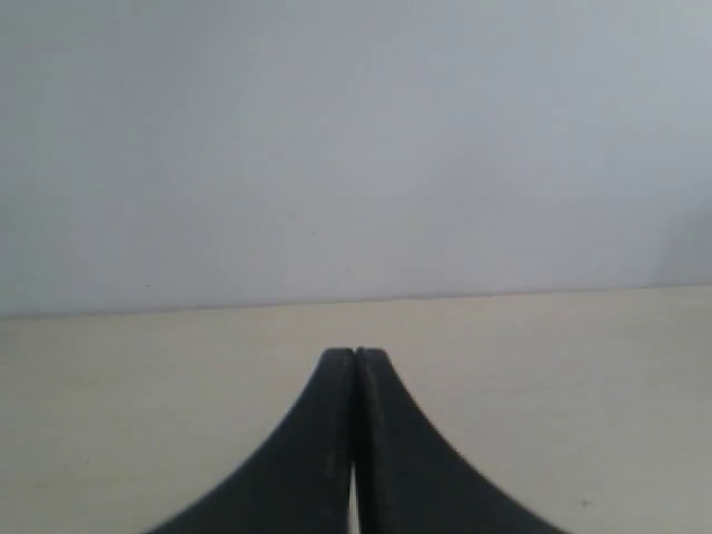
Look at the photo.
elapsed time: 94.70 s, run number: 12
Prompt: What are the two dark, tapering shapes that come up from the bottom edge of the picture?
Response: They look like the fingers of the gripper that the camera is mounted on.

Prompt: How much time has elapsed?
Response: The elapsed time is 94.70 s.

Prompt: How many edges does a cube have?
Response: A cube has 12 edges.

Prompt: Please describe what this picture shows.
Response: Two dark gripper fingers point out over a bare beige surface, with a plain pale grey-blue wall behind it.

Prompt: Compute the depth of the table at <134, 391> in camera coordinates.
Response: ~20.4 in.

Prompt: Depth of the point at <666, 91> from the viewer?
Response: ~30.2 in.

Prompt: Find the real distance, not the image one, between the table at <134, 391> and the pale grey-blue wall at <356, 145>.
Response: ~14.4 in.

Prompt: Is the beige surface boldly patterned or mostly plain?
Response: It is mostly plain, with only a few faint marks or specks.

Prompt: i need the depth for the pale grey-blue wall at <356, 145>
Response: ~26.4 in.

